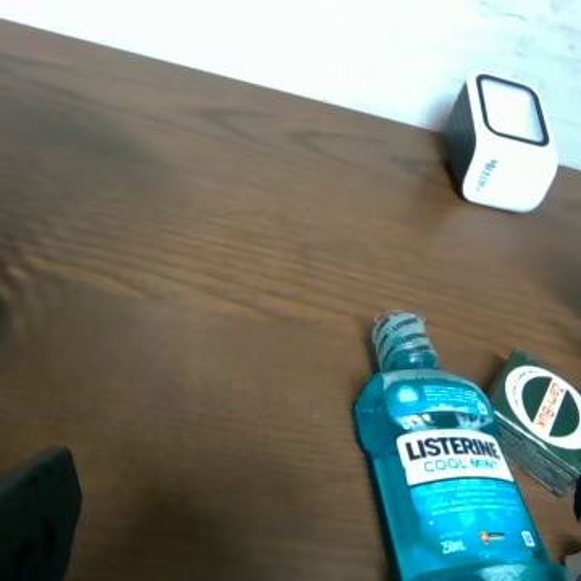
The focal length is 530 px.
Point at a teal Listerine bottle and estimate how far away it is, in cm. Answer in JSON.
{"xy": [444, 468], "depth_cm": 23.7}
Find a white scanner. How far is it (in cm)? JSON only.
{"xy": [501, 142], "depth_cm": 47.1}
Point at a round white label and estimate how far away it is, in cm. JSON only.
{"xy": [546, 423], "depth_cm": 29.0}
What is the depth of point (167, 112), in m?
0.470
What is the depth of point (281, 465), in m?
0.253
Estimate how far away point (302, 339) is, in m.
0.317
